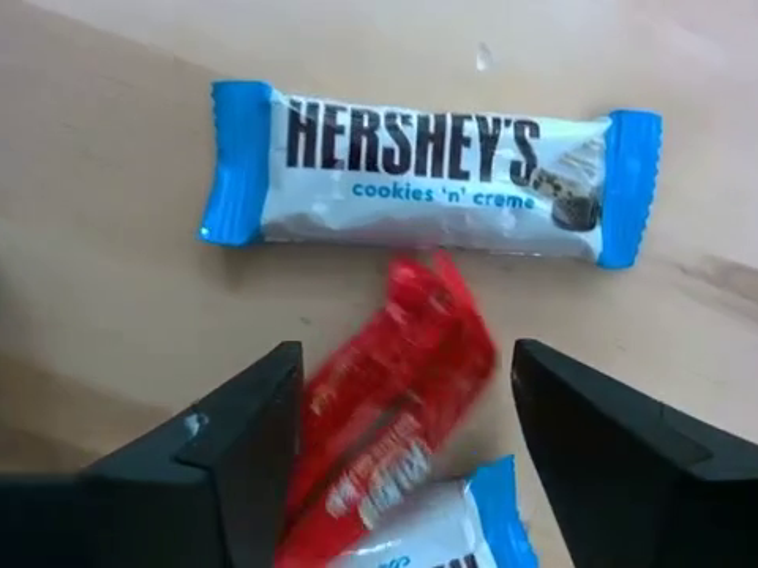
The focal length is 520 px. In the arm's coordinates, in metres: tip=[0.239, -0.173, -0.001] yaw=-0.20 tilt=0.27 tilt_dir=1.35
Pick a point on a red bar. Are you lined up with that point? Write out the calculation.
Red bar: at (392, 393)
Going straight down, the gripper lands at: (423, 367)
Error right in the picture ≈ -0.007 m
Error up in the picture ≈ -0.005 m
Picture right, in the arm's axes = (cos(yaw), sin(yaw)) = (cos(-0.20), sin(-0.20)) = (0.980, -0.199)
Picture up, in the arm's axes = (-sin(yaw), cos(yaw)) = (0.199, 0.980)
Move = error right × picture right + error up × picture up = -0.007 × (0.980, -0.199) + (-0.005) × (0.199, 0.980) = (-0.008, -0.004) m
New position = tip + move = (0.239, -0.173) + (-0.008, -0.004) = (0.231, -0.177) m
Length of the move = √((-0.008)² + (-0.004)²) = 0.009 m
Lined up (within 0.02 m)? 0.009 < 0.02, so yes
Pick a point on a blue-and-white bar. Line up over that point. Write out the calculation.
Blue-and-white bar: at (427, 166)
Going straight down, the gripper lands at: (423, 367)
Error right in the picture ≈ 0.000 m
Error up in the picture ≈ 0.042 m
Picture right, in the arm's axes = (cos(yaw), sin(yaw)) = (cos(-0.20), sin(-0.20)) = (0.980, -0.199)
Picture up, in the arm's axes = (-sin(yaw), cos(yaw)) = (0.199, 0.980)
Move = error right × picture right + error up × picture up = 0.000 × (0.980, -0.199) + 0.042 × (0.199, 0.980) = (0.008, 0.041) m
New position = tip + move = (0.239, -0.173) + (0.008, 0.041) = (0.247, -0.132) m
Length of the move = √(0.008² + 0.041²) = 0.042 m
Lined up before moving (within 0.02 m)? 0.042 ≥ 0.02, so no
